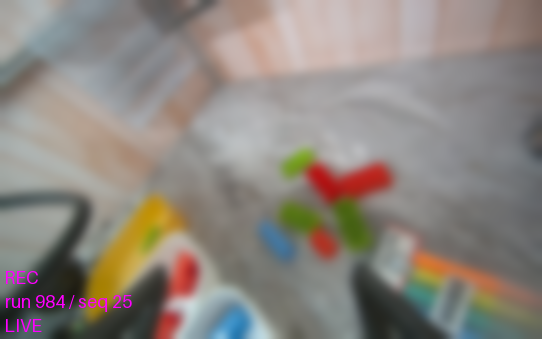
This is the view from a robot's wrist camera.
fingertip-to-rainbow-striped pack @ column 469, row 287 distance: 22.9 cm
